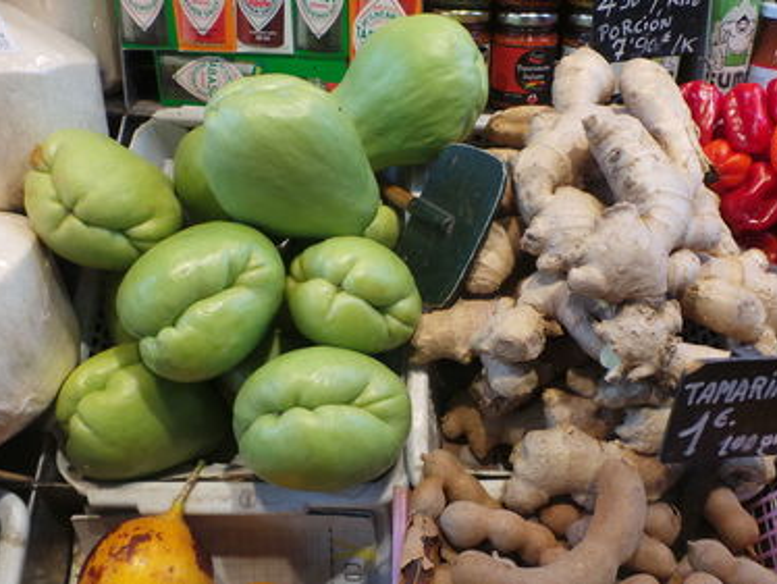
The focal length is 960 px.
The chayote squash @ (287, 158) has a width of 10 cm.
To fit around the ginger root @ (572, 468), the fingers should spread 5 cm.
